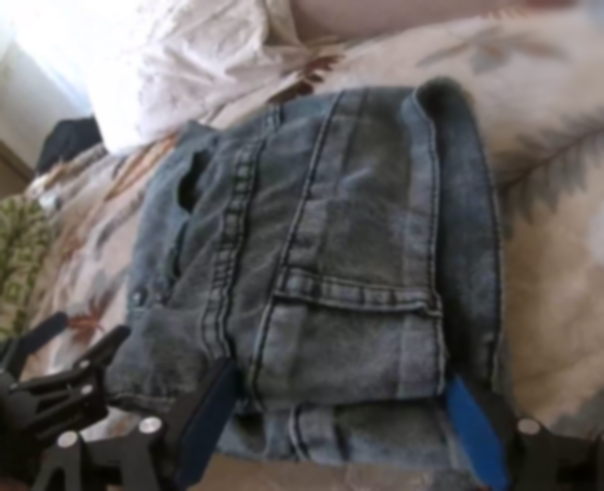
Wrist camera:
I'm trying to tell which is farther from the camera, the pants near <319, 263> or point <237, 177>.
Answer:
Point <237, 177>
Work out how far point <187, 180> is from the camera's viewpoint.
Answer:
185 mm
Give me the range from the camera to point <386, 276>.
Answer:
116 mm
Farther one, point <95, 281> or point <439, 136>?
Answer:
Point <95, 281>
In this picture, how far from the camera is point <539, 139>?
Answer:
154 mm
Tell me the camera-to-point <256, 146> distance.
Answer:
164 mm
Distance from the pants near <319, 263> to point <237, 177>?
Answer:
68 mm
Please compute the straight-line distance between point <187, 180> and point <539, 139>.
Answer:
226 mm
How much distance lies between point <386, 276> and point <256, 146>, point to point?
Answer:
98 mm
